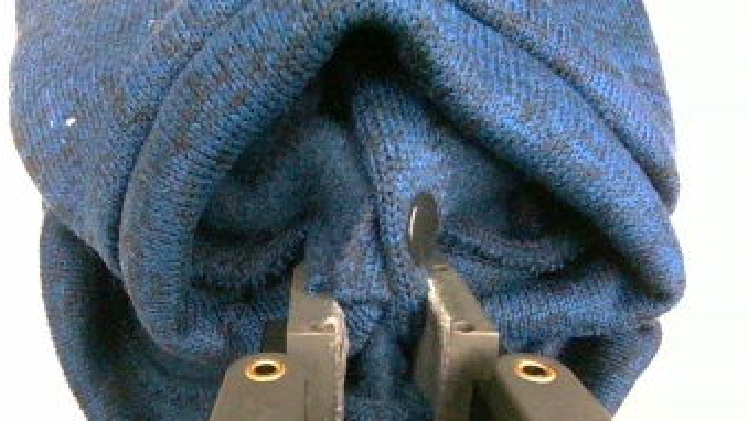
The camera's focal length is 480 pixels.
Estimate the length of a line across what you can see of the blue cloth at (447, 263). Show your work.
True size: about 12.7 cm
Endpoints: (43, 263), (680, 263)
Apparent size = 680 - 43 = 637 px
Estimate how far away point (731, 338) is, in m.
0.198
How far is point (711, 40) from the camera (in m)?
0.235
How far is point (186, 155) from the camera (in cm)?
7.4
